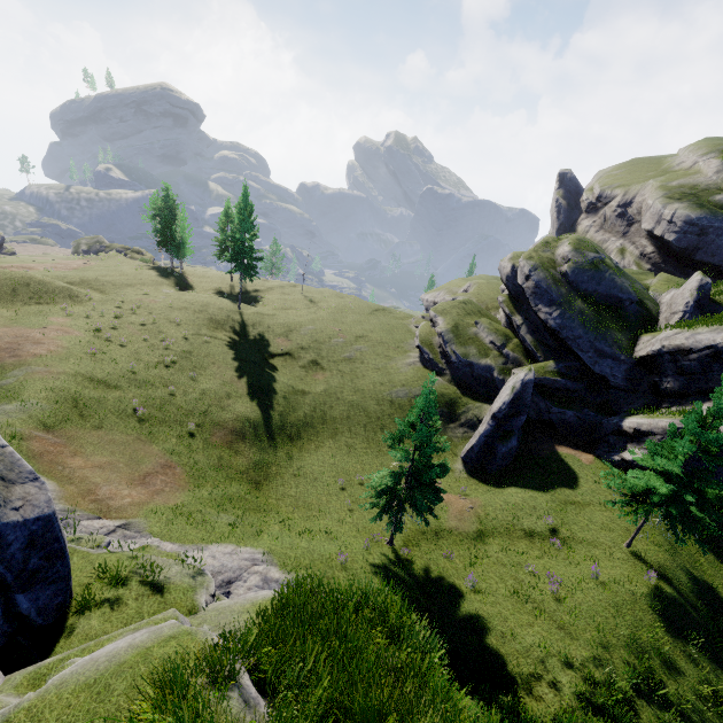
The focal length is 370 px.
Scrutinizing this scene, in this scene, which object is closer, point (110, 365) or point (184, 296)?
point (110, 365)

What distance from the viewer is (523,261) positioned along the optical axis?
35.1m

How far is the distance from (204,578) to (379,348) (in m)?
35.8

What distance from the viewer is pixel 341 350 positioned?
4463cm

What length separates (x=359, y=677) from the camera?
646 centimetres

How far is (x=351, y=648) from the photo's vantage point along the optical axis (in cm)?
703

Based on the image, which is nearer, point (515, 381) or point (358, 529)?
point (358, 529)

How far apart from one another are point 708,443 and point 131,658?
74.7 ft

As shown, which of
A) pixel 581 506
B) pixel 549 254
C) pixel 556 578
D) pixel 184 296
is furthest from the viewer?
pixel 184 296

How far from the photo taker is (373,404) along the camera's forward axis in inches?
1435

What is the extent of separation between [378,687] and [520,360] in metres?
33.9

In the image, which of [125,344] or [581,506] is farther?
[125,344]

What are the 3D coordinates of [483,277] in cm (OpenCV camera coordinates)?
(2224, -1535, 6693)

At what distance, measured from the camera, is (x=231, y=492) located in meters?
23.1

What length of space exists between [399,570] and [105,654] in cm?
1502

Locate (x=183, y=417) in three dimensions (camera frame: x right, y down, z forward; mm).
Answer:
(-13395, 4180, 27529)

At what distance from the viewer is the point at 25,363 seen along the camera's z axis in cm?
2441

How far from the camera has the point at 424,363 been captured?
4188 cm

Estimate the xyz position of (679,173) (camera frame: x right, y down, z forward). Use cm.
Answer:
(4367, -2573, 5047)

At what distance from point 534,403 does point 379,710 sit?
32.2 meters

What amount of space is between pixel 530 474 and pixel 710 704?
559 inches

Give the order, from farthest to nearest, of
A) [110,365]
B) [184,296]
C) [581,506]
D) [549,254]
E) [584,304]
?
1. [184,296]
2. [549,254]
3. [584,304]
4. [110,365]
5. [581,506]

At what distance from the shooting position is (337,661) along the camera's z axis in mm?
6708
